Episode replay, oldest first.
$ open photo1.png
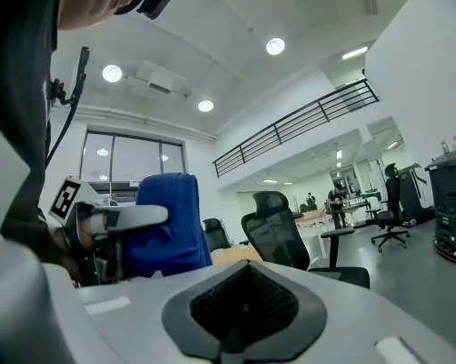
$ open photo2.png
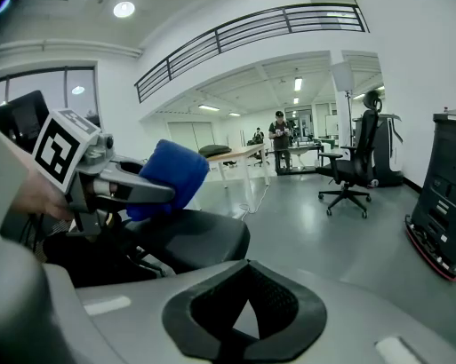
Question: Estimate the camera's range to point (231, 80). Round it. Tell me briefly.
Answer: Close to 3.0 m.

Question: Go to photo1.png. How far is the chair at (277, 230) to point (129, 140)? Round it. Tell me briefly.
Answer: 5.4 m

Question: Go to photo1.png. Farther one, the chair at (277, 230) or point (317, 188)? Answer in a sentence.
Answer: I think point (317, 188).

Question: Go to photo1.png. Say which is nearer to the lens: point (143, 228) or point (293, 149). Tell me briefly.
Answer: Point (143, 228), I think.

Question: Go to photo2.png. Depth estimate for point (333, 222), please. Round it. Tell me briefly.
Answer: About 1.0 m from the camera.

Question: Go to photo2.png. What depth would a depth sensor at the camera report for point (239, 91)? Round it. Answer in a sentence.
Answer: That's 3.8 m.

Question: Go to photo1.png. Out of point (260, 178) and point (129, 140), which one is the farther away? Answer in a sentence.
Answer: Point (260, 178) is more distant.

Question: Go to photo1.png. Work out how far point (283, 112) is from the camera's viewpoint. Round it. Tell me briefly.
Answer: Maybe 3.9 m.

